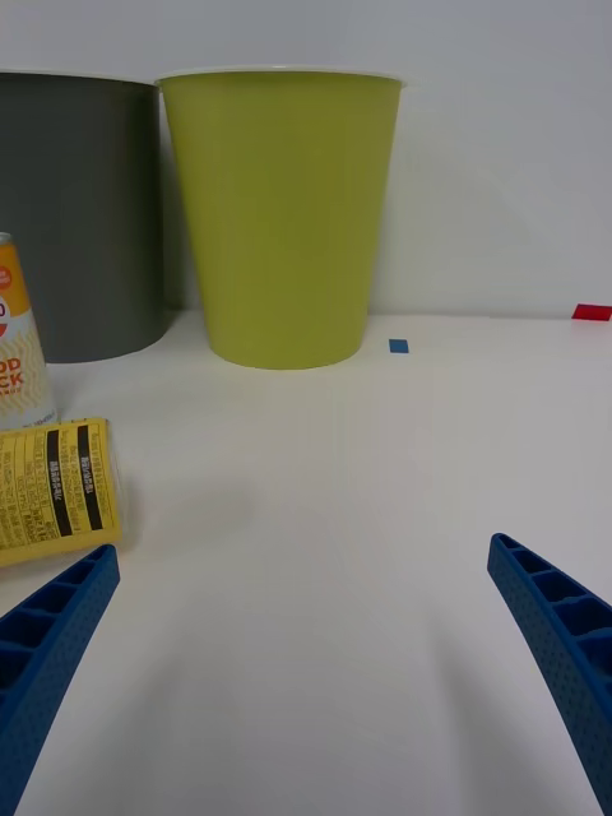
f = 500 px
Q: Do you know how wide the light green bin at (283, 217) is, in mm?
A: 170
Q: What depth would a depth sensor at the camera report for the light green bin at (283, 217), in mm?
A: 385
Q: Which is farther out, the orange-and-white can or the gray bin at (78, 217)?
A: gray bin
